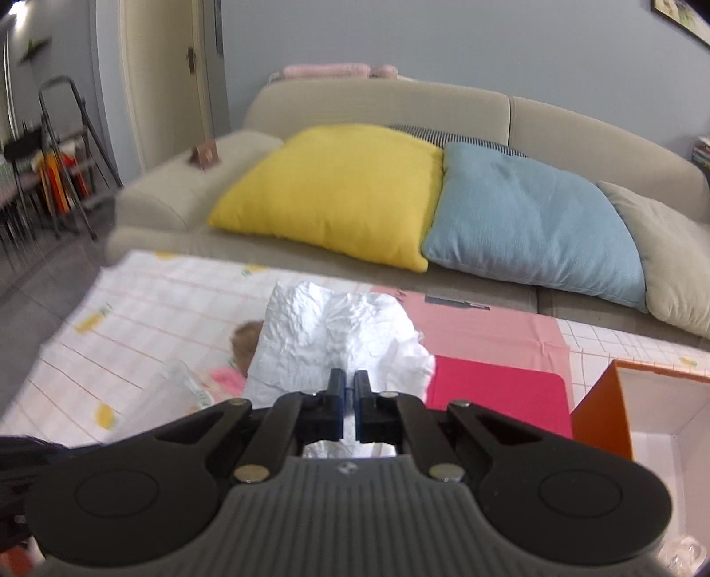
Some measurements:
Q1. Please tell me the depth of the spot at pixel (169, 281) as seen from the camera. Report lengths in millimeters.
A1. Approx. 508mm

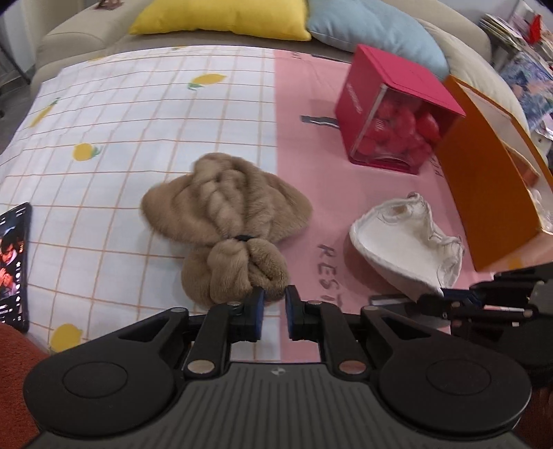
Q2. Please tell me the depth of the spot at pixel (377, 398) as seen from the camera. Report lengths in millimeters.
A2. Approx. 48mm

